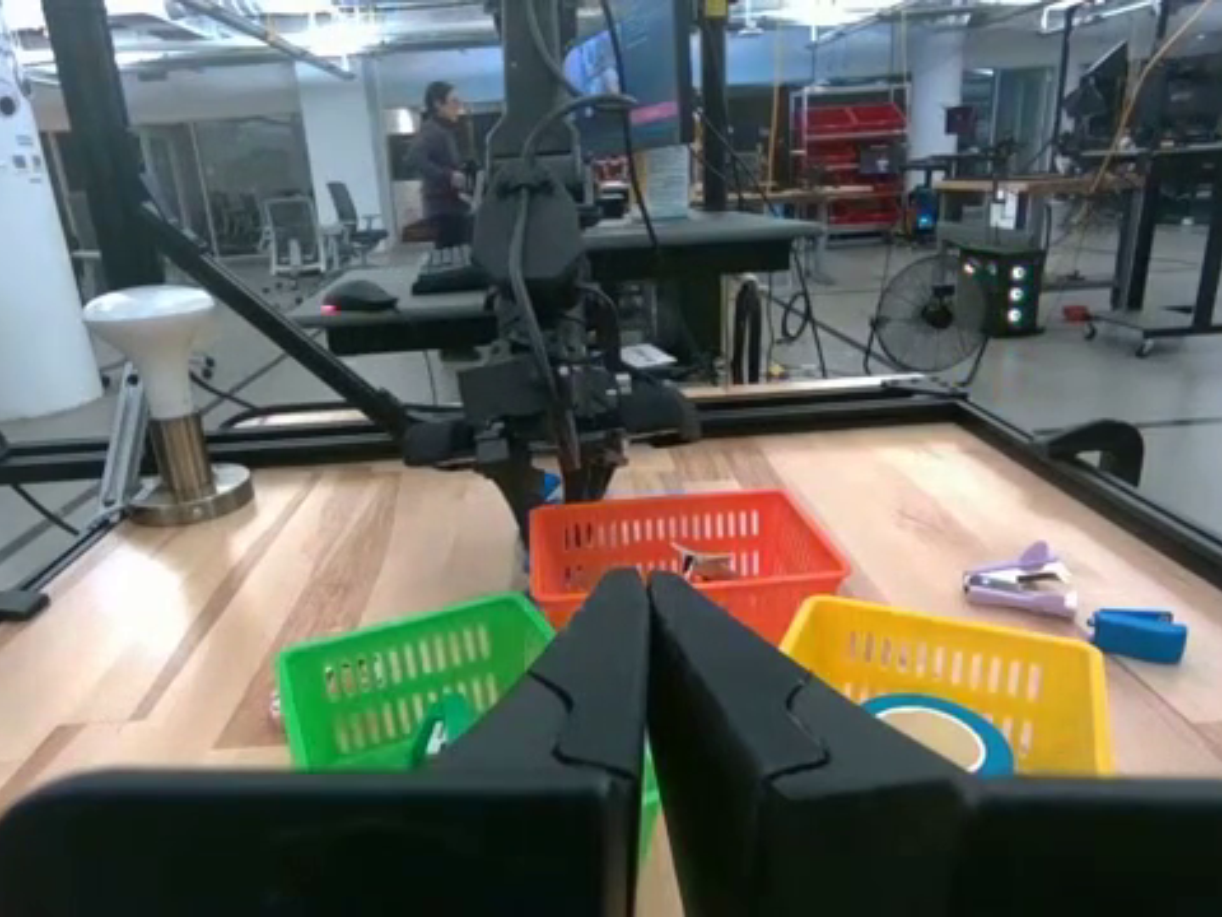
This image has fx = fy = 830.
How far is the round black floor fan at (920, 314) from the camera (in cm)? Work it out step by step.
Actual size ≈ 45.3 cm
Opposite edges: (877, 309), (983, 323)
Size in the image = √((983 − 877)² + (323 − 309)²) = 107 px
Depth = focal length × actual size ÷ size in the image = 830 × 45.3 ÷ 107 = 351.4 cm
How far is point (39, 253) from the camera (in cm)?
323.7
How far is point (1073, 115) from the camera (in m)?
3.459
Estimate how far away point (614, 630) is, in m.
0.084
